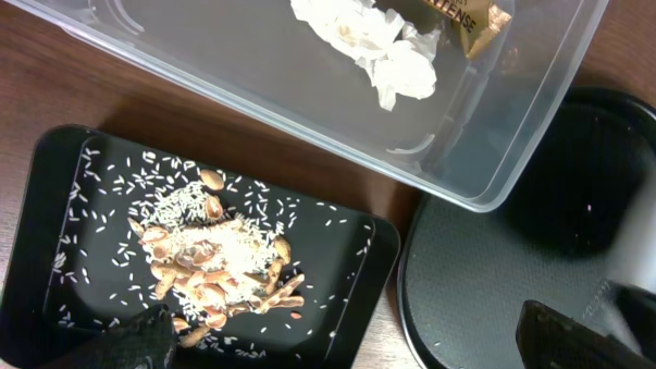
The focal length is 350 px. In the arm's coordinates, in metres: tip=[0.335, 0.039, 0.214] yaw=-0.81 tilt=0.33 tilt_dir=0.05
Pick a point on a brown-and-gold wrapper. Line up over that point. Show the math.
Brown-and-gold wrapper: pixel (480, 17)
Where the gripper would land: (292, 181)
Error right in the image ≈ 0.149 m
Error up in the image ≈ 0.134 m
Image right, in the arm's axes = (cos(yaw), sin(yaw)) = (cos(-0.81), sin(-0.81)) = (0.689, -0.724)
Image up, in the arm's axes = (-sin(yaw), cos(yaw)) = (0.724, 0.689)
Move = error right × image right + error up × image up = 0.149 × (0.689, -0.724) + 0.134 × (0.724, 0.689) = (0.200, -0.016) m
New position = tip + move = (0.335, 0.039) + (0.200, -0.016) = (0.535, 0.023) m
Length of the move = √(0.200² + (-0.016)²) = 0.201 m
Lined up before moving (within 0.02 m)? 0.201 ≥ 0.02, so no
